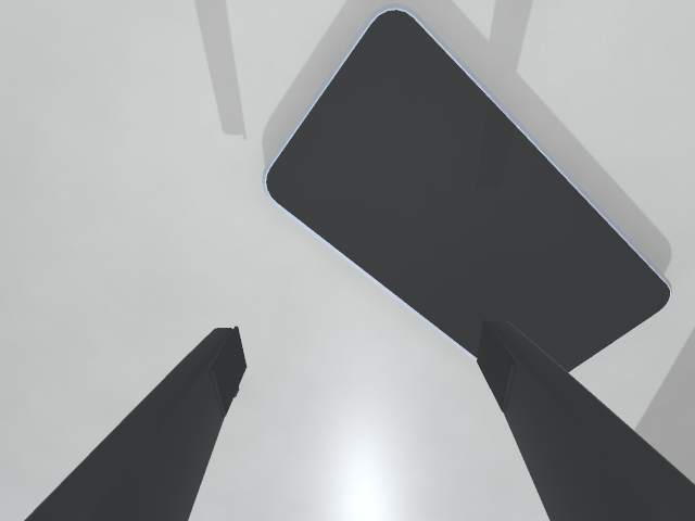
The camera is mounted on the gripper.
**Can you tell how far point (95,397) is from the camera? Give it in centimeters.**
16.8 centimeters

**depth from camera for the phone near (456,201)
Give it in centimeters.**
11.1 centimeters

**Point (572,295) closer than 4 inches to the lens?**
no

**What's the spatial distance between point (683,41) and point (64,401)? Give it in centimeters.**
30.1 centimeters

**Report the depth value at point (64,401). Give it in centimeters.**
17.0 centimeters

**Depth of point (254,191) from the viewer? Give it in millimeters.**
121 millimeters

